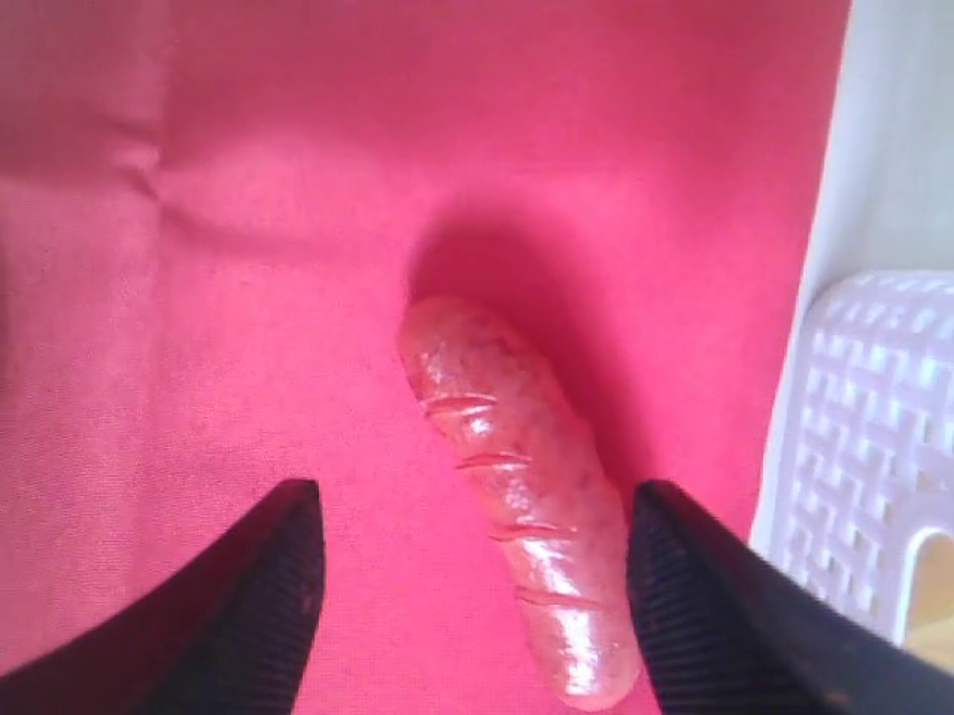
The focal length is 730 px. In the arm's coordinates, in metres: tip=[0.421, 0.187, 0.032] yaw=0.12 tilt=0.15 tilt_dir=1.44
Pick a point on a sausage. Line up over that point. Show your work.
Sausage: at (485, 388)
Where the gripper would land: (476, 479)
Gap right in the picture ~ 0.001 m
Gap up in the picture ~ 0.019 m
Picture right, in the arm's axes = (cos(yaw), sin(yaw)) = (cos(0.12), sin(0.12)) = (0.993, 0.120)
Picture up, in the arm's axes = (-sin(yaw), cos(yaw)) = (-0.120, 0.993)
Move = gap right * picture right + gap up * picture up = 0.001 * (0.993, 0.120) + 0.019 * (-0.120, 0.993) = (-0.001, 0.019) m
New position = tip + move = (0.421, 0.187) + (-0.001, 0.019) = (0.420, 0.206) m
Distance to move = sqrt((-0.001)**2 + 0.019**2) = 0.019 m
Already lined up (within 0.02 m)? 0.019 < 0.02, so yes
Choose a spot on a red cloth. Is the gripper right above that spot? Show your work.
Red cloth: at (236, 178)
Where the gripper would land: (476, 479)
Gap right in the picture ~ -0.049 m
Gap up in the picture ~ 0.056 m
Picture right, in the arm's axes = (cos(yaw), sin(yaw)) = (cos(0.12), sin(0.12)) = (0.993, 0.120)
Picture up, in the arm's axes = (-sin(yaw), cos(yaw)) = (-0.120, 0.993)
Move = gap right * picture right + gap up * picture up = -0.049 * (0.993, 0.120) + 0.056 * (-0.120, 0.993) = (-0.055, 0.050) m
New position = tip + move = (0.421, 0.187) + (-0.055, 0.050) = (0.366, 0.237) m
Distance to move = sqrt((-0.055)**2 + 0.050**2) = 0.074 m
Lined up (within 0.02 m)? 0.074 >= 0.02, so no
